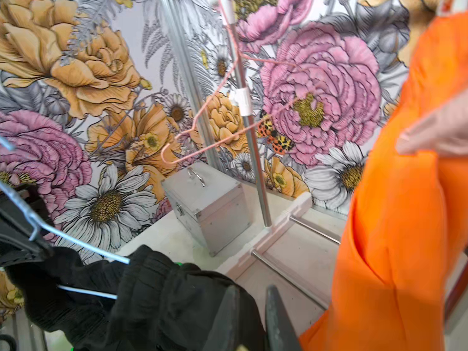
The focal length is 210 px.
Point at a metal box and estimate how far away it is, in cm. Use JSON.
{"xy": [206, 196], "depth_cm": 58.7}
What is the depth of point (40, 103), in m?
0.544
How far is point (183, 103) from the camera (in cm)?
83.7
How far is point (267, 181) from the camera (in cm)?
86.1
